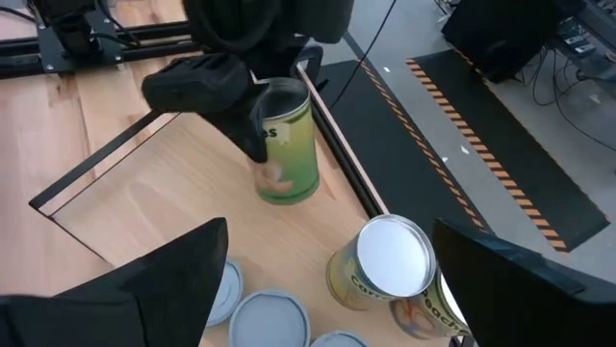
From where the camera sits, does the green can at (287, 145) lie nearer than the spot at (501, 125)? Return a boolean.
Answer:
true
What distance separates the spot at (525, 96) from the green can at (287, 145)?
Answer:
about 2580 millimetres
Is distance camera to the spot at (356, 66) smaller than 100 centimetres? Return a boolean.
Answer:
false
